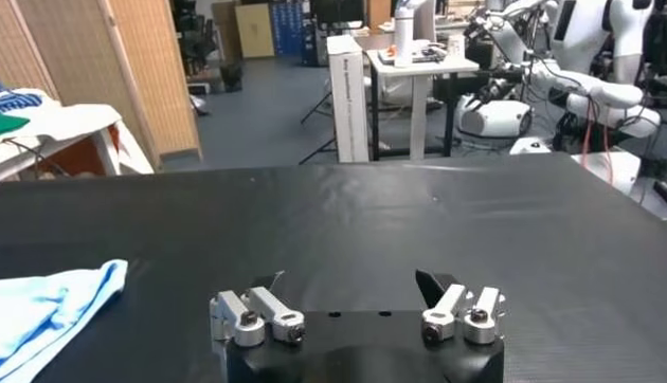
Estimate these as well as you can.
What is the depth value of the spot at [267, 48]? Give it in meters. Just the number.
7.333

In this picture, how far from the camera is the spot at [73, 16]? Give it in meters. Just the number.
1.882

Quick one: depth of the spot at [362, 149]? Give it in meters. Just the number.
1.322

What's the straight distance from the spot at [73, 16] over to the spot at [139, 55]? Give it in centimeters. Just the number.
39.9

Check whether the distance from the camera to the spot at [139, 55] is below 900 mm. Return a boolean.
false

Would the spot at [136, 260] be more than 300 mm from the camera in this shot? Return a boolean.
true

